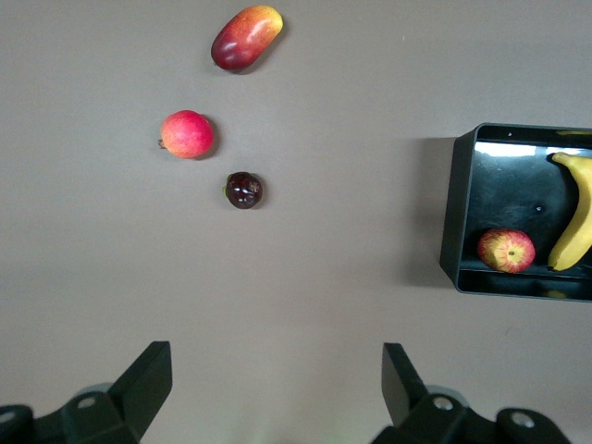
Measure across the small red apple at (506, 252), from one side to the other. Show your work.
Physical span: about 6.7 cm
Edge pixels: (506, 228), (506, 272)
Apparent span = 272 - 228 = 44 px
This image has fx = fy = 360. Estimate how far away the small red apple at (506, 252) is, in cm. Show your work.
Depth = focal length * physical span / apparent span = 360 * 6.7 / 44 = 54.8 cm
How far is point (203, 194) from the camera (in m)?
0.627
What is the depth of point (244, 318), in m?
0.657
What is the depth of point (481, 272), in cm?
61.3
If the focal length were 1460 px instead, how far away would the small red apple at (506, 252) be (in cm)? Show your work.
Depth = focal length * physical span / apparent span = 1460 * 6.7 / 44 = 222.3 cm
